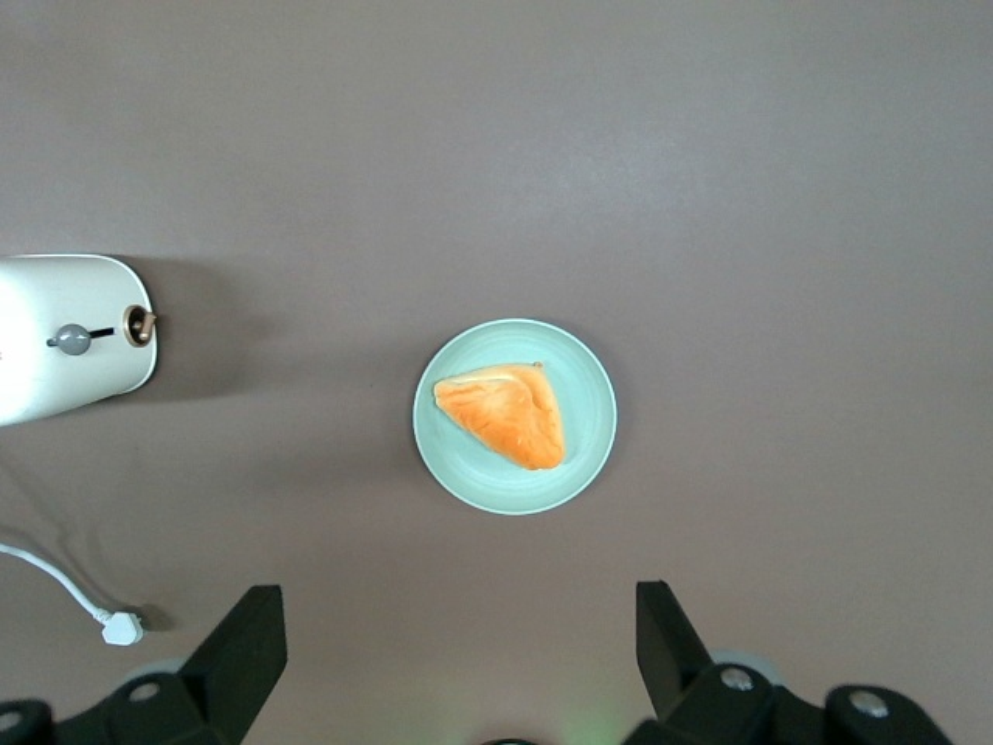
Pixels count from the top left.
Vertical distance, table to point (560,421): 1.7 centimeters
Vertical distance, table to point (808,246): 0.0 centimeters
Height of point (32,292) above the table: 14.5 centimeters
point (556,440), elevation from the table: 2.5 centimeters
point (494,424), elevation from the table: 4.1 centimeters
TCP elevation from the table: 45.0 centimeters
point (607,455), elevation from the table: 1.8 centimeters
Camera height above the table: 59.2 centimeters
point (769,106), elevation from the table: 0.0 centimeters
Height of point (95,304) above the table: 8.9 centimeters
